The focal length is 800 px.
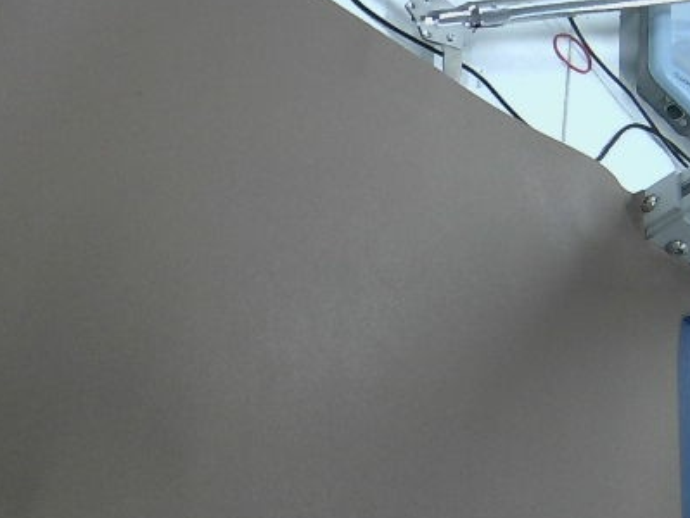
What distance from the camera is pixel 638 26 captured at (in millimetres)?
777

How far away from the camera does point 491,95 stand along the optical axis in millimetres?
614

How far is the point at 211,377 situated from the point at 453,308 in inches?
4.54

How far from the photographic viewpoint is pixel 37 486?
0.703 ft

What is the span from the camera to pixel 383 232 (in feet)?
1.086

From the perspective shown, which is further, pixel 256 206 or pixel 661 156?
pixel 661 156

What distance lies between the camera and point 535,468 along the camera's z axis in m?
0.314

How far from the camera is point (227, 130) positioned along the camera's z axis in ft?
1.022

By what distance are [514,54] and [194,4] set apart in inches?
15.10

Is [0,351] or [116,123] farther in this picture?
[116,123]

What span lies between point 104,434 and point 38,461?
0.021 meters

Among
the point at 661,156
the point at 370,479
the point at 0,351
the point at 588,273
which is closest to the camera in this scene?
the point at 0,351

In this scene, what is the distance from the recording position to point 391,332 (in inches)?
12.12

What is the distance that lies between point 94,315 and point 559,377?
0.197 meters

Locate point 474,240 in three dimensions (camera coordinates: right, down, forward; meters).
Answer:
(0.056, -0.008, 0.358)

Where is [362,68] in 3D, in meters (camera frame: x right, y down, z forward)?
(0.008, -0.089, 0.374)

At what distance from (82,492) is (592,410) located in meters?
0.216

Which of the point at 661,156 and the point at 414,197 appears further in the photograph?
the point at 661,156

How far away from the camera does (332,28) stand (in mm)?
377

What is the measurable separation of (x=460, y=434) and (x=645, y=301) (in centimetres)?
14.8

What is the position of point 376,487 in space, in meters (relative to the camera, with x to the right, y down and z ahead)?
(0.010, 0.076, 0.272)

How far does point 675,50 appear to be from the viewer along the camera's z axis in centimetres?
74.5

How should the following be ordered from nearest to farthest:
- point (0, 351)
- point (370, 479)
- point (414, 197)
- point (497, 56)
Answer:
1. point (0, 351)
2. point (370, 479)
3. point (414, 197)
4. point (497, 56)
